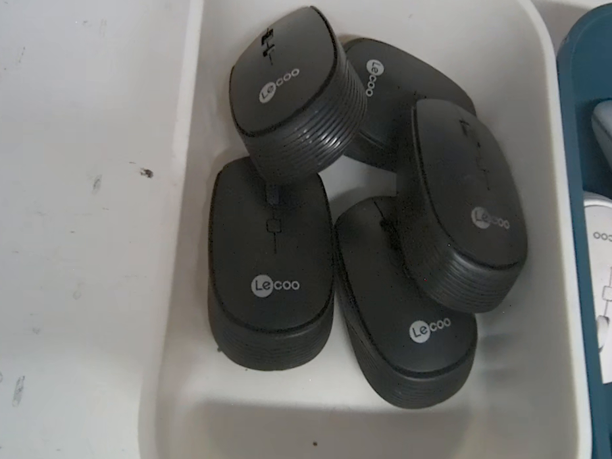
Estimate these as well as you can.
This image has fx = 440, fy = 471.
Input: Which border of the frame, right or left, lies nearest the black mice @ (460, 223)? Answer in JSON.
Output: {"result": "right"}
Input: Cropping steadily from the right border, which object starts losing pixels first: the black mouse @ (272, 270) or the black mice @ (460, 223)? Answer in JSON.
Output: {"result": "the black mice"}
